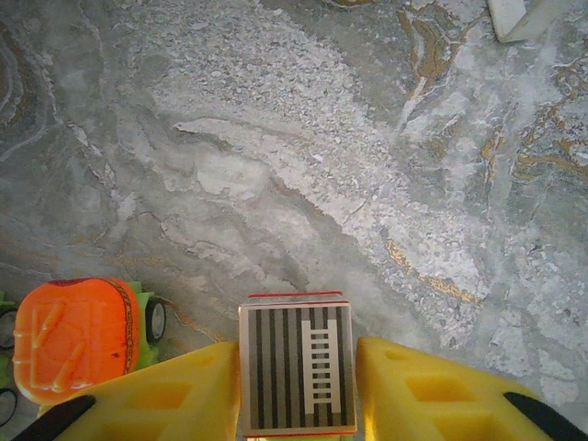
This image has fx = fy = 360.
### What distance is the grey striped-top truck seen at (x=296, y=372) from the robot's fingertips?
11 millimeters

